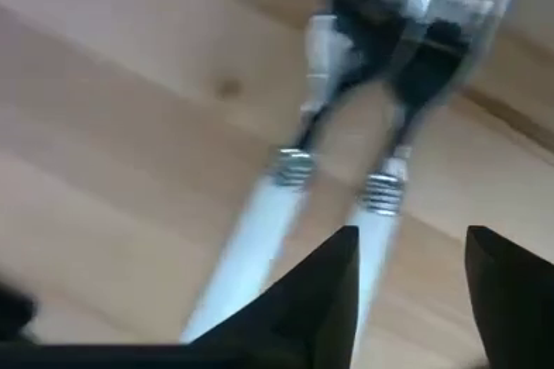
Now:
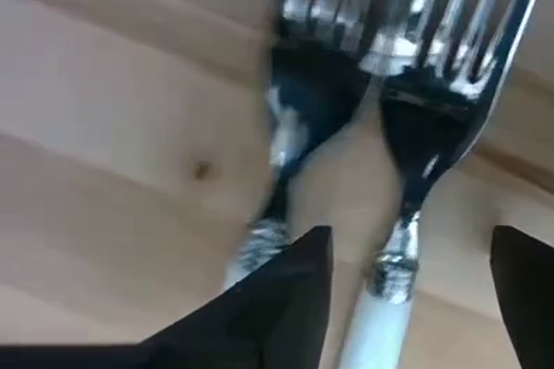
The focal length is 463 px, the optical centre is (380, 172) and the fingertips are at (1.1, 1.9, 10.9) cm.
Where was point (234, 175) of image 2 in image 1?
[256, 94]
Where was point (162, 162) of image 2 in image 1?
[196, 77]
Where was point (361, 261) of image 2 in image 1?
[356, 180]
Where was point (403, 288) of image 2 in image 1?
[393, 206]
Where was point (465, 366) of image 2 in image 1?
[435, 282]
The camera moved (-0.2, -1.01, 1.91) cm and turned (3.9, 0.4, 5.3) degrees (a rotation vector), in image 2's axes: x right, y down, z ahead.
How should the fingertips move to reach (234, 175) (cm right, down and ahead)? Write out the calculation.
Match in image 1: (256, 94)
Lens distortion: small
With the camera's turn undone = (256, 94) rotated by (-3.9, -0.4, -5.3) degrees = (248, 138)
Disparity in y = 138 − 175 = -37 px
Pixels from centre = 138 − 172 = -34 px
Depth = (focal length × move down − pixels from centre × move ahead) / disparity = (463 × (-1.01) − (-34) × 1.91) / (-37) = (-467.63 − (-64.94)) / (-37) = -402.69 / (-37) = 10.9 cm
Right of the camera = (x − centre x) × depth / focal length = (234 − 380) × 10.9 / 463 = -3.4 cm
Down from the camera = (y − centre y) × depth / focal length = (175 − 172) × 10.9 / 463 = 0.1 cm
From the fingertips = (right, down, depth) − fingertips = (-3.4, 0.1, 10.9) − (1.1, 1.9, 10.9) = (-4.5, -1.8, 0.0) cm
Between the fingers? maybe
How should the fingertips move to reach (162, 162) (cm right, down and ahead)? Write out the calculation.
Match in image 1: (196, 77)
Lens distortion: small
With the camera's turn undone = (196, 77) rotated by (-3.9, -0.4, -5.3) degrees = (188, 127)
Disparity in y = 127 − 162 = -35 px
Pixels from centre = 127 − 172 = -45 px
Depth = (focal length × move down − pixels from centre × move ahead) / disparity = (463 × (-1.01) − (-45) × 1.91) / (-35) = (-467.63 − (-85.95)) / (-35) = -381.68 / (-35) = 10.9 cm
Right of the camera = (x − centre x) × depth / focal length = (162 − 380) × 10.9 / 463 = -5.1 cm
Down from the camera = (y − centre y) × depth / focal length = (162 − 172) × 10.9 / 463 = -0.2 cm
From the fingertips = (right, down, depth) − fingertips = (-5.1, -0.2, 10.9) − (1.1, 1.9, 10.9) = (-6.2, -2.1, 0.0) cm
Between the fingers? no
